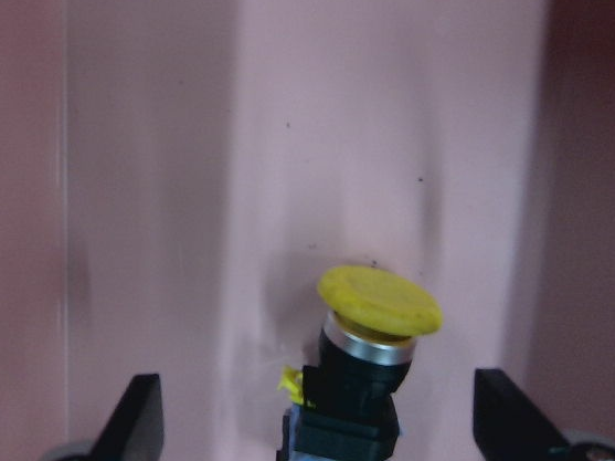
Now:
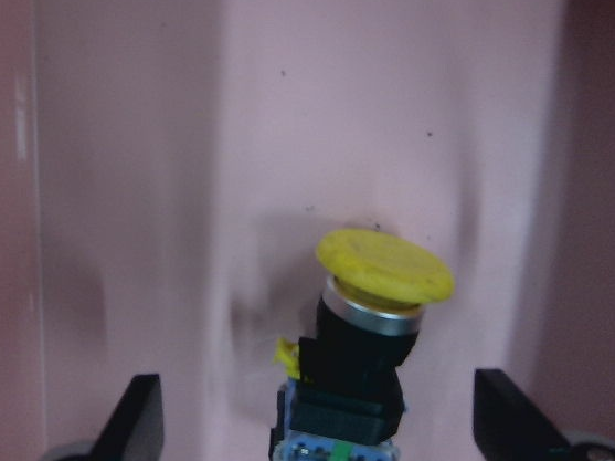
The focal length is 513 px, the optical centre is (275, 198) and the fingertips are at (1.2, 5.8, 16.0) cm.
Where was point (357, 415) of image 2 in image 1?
[356, 438]
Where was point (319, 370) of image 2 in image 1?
[321, 396]
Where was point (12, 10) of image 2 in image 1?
[46, 70]
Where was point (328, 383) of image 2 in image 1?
[329, 407]
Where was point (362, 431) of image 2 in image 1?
[360, 453]
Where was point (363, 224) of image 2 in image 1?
[361, 261]
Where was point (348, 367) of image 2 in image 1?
[347, 393]
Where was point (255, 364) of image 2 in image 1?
[263, 389]
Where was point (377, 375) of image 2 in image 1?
[373, 401]
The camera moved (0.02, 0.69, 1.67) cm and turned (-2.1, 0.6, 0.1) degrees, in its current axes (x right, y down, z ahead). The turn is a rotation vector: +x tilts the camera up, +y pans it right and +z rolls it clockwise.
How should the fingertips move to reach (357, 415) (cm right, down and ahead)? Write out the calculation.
Match in image 1: (356, 438)
Lens distortion: small
Corrected for the turn = (356, 438) rotated by (2.1, -0.6, -0.1) degrees = (350, 415)
Parallax in x = 350 − 357 = -7 px, too small to triangulate
Depth ≈ 14.1 cm
Right of the camera = (x − centre x) × depth / focal length = (357 − 275) × 14.1 / 513 = 2.3 cm
Down from the camera = (y − centre y) × depth / focal length = (415 − 198) × 14.1 / 513 = 6.0 cm
Offset = (right, down, depth) − fingertips = (2.3, 6.0, 14.1) − (1.2, 5.8, 16.0) = (1.1, 0.2, -1.9) cm
If I closed now, would that point be between the fingertips? yes
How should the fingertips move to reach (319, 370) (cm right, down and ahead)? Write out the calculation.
Match in image 1: (321, 396)
Lens distortion: small
Corrected for the turn = (321, 396) rotated by (2.1, -0.6, -0.1) degrees = (315, 374)
Parallax in x = 315 − 319 = -4 px, too small to triangulate
Depth ≈ 14.7 cm
Right of the camera = (x − centre x) × depth / focal length = (319 − 275) × 14.7 / 513 = 1.3 cm
Down from the camera = (y − centre y) × depth / focal length = (370 − 198) × 14.7 / 513 = 4.9 cm
Offset = (right, down, depth) − fingertips = (1.3, 4.9, 14.7) − (1.2, 5.8, 16.0) = (0.1, -0.9, -1.3) cm
If I closed now, would that point be between the fingertips? yes
